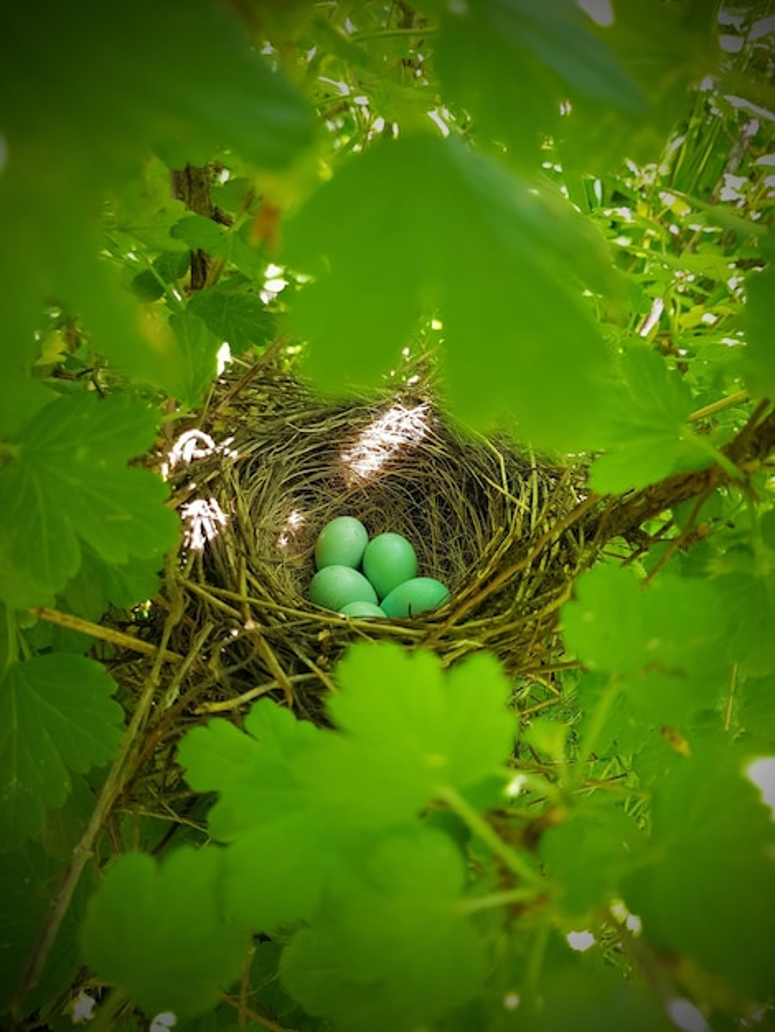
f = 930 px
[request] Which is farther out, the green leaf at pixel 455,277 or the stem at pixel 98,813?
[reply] stem
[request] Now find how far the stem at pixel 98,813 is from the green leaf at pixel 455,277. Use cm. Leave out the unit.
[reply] 18.7
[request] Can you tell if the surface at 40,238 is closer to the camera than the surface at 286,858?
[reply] yes
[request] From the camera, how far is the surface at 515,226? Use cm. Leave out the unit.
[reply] 16.0
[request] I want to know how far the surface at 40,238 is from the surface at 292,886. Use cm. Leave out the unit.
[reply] 13.6
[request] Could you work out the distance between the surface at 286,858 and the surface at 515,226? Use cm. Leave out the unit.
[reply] 13.5
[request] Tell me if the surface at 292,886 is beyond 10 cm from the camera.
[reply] yes
